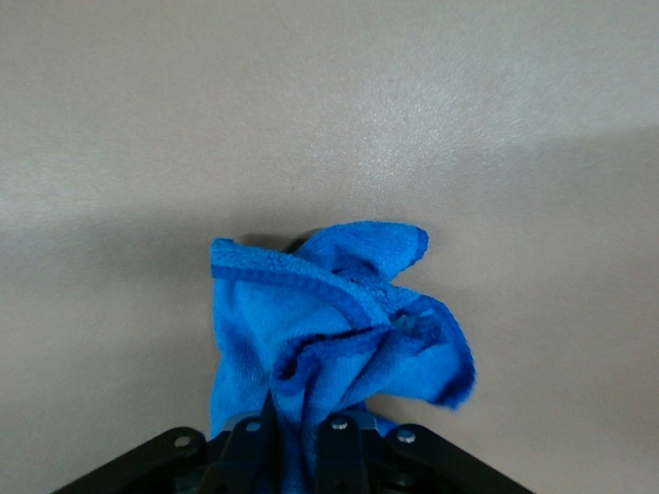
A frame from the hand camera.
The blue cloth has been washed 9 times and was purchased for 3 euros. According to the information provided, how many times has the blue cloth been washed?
9 times
What distance separates the spot at pixel (575, 289) from the camera?
The camera depth at the spot at pixel (575, 289) is 16.3 centimeters.
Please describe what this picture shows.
A black gripper is holding a bunched-up blue cloth above or against a plain, pale greyish-beige surface.
Compute the depth of the spot at pixel (101, 111) in camera coordinates.
The z-distance from the camera to the spot at pixel (101, 111) is 14.1 centimeters.
How far would I have to move to get from the spot at pixel (604, 275) to the rag near (335, 324) in a straight line?
Taking depth into account, the spot at pixel (604, 275) and the rag near (335, 324) are 11.7 centimeters apart.
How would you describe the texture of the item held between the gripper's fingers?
It has a soft, fuzzy texture.
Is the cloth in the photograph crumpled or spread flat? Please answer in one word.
Crumpled
